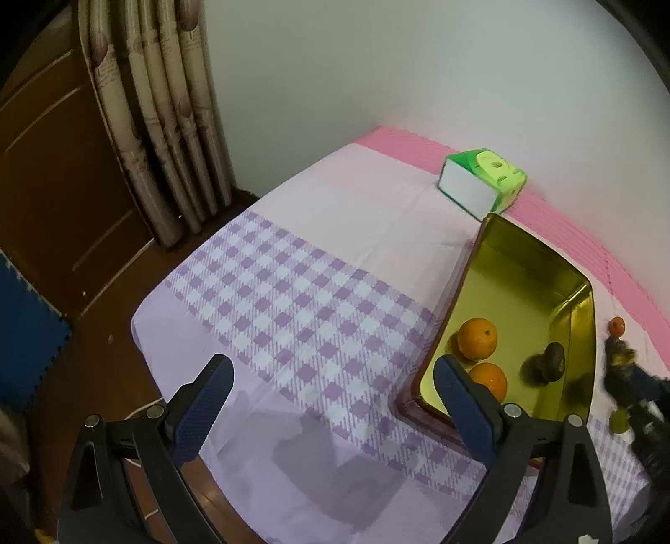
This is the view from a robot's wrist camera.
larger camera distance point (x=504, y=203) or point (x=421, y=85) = Point (x=421, y=85).
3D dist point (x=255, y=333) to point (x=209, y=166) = 960 mm.
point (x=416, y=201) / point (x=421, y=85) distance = 297 mm.
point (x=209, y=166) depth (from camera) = 888 mm.
